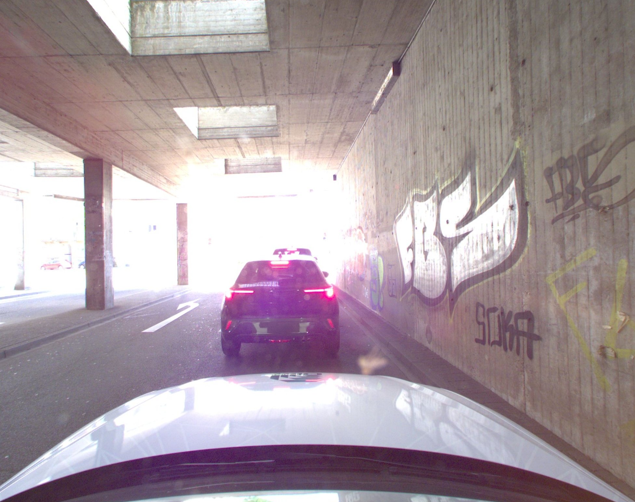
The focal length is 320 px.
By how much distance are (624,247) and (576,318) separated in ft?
1.93

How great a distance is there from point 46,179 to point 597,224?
1672 centimetres

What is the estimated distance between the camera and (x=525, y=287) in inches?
115

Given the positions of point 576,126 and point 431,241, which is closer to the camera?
point 576,126

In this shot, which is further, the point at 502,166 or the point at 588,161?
the point at 502,166

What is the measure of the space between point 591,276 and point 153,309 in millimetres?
9254

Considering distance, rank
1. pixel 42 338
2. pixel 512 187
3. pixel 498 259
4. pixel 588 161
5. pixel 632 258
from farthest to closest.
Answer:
pixel 42 338
pixel 498 259
pixel 512 187
pixel 588 161
pixel 632 258

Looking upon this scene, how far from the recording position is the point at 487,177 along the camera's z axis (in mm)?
3418

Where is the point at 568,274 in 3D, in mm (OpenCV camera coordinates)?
(1829, 170, 2486)

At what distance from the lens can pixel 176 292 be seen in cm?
1200

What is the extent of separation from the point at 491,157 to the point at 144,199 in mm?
17866

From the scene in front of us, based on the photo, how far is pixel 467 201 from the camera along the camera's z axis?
3.79m

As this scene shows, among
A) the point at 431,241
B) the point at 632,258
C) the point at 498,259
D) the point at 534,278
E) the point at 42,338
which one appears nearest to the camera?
the point at 632,258

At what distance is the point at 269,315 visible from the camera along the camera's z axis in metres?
4.26

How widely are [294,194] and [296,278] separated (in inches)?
537

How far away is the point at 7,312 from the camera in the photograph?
851 centimetres

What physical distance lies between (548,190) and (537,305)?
93cm

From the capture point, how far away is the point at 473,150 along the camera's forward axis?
3.65m

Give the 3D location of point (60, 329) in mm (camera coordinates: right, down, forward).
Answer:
(-5172, 1543, 5889)

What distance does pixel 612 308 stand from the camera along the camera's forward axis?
2192 millimetres

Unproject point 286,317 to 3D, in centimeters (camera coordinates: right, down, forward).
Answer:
(-44, 89, 425)

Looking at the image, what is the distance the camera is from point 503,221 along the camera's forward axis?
3.17 m

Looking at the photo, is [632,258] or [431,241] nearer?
[632,258]
